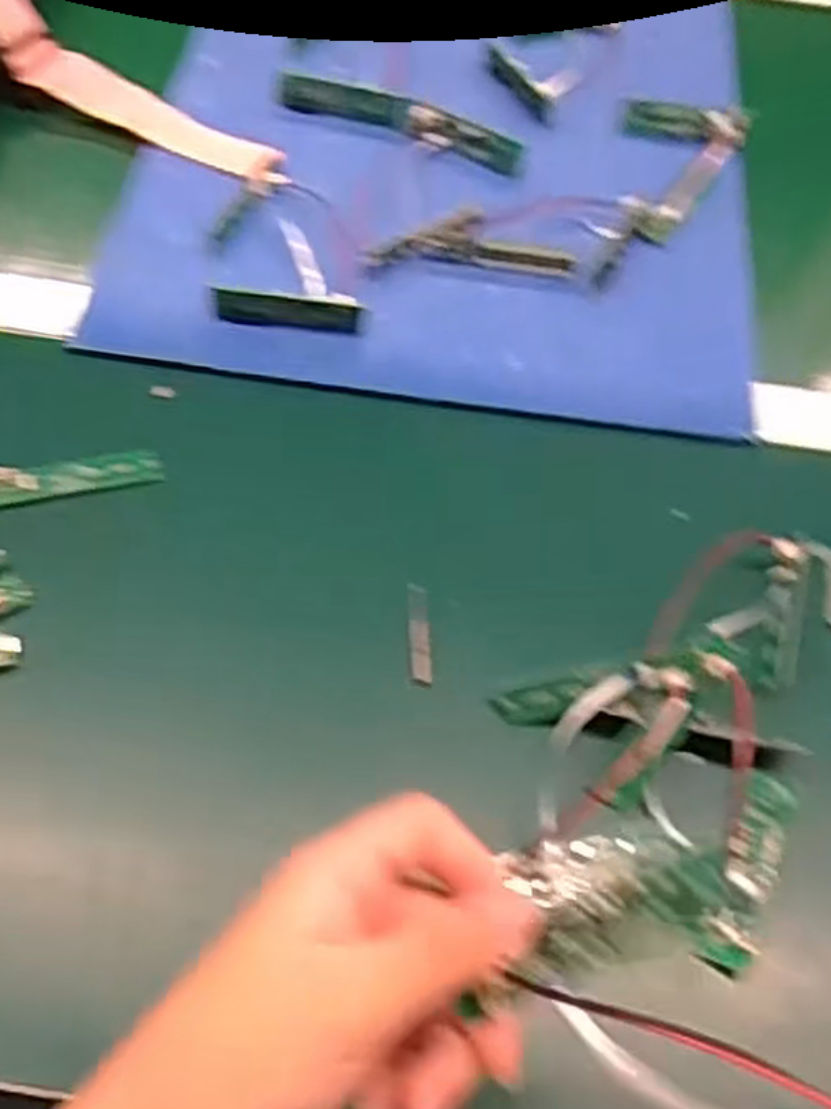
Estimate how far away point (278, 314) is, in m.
0.55
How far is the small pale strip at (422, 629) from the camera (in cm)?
46.6
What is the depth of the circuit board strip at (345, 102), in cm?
65.3
